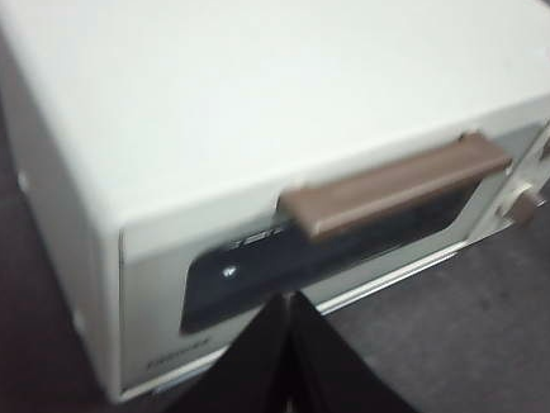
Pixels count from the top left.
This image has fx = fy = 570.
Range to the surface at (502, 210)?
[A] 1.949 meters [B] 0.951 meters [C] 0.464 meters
C
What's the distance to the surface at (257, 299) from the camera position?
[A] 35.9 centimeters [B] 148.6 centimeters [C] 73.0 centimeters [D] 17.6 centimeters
A
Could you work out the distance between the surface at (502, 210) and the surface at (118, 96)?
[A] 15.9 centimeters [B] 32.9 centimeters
B
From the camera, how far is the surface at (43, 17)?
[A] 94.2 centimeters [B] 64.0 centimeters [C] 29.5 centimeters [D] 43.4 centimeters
C
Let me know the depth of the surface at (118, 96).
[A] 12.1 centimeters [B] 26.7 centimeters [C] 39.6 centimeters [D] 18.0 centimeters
B
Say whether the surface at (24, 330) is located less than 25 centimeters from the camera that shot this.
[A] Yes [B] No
B
